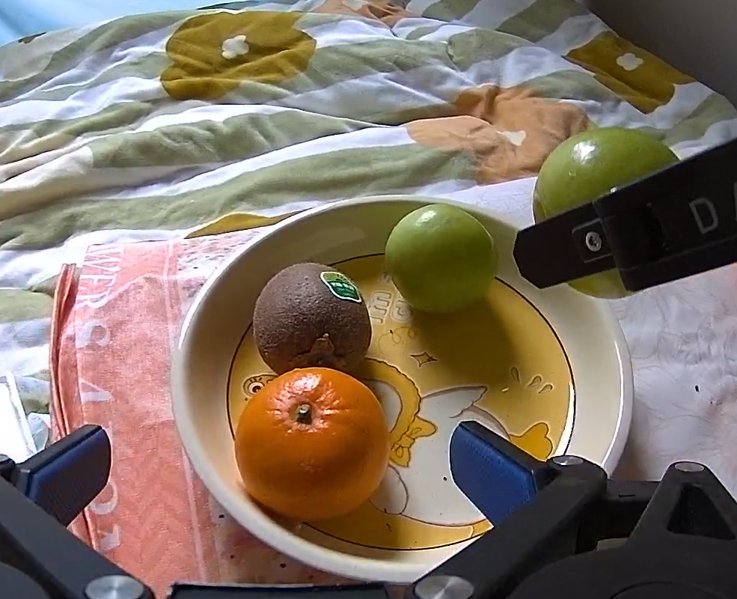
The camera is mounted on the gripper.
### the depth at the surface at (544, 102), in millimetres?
approx. 751 mm

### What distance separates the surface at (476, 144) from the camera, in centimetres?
approx. 68.7 cm

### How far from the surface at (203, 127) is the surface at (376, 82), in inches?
approx. 10.1 in

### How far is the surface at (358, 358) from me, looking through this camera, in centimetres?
approx. 23.8 cm

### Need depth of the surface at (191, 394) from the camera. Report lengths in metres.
approx. 0.219 m

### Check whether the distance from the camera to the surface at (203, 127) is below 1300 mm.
yes

